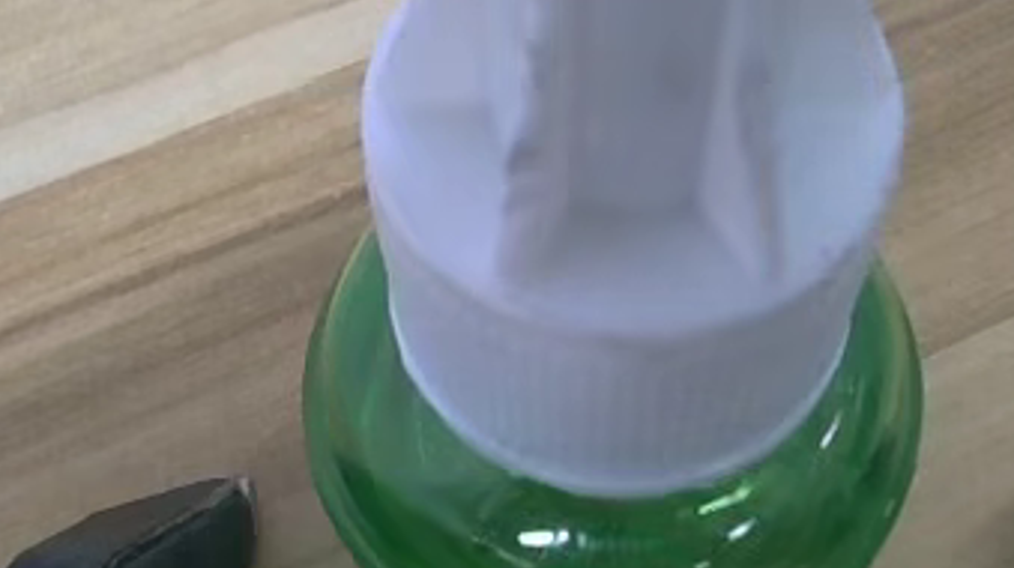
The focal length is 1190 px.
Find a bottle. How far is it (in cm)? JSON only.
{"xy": [611, 384], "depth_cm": 6.2}
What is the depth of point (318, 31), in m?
0.131
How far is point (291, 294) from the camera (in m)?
0.117
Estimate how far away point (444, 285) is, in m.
0.059
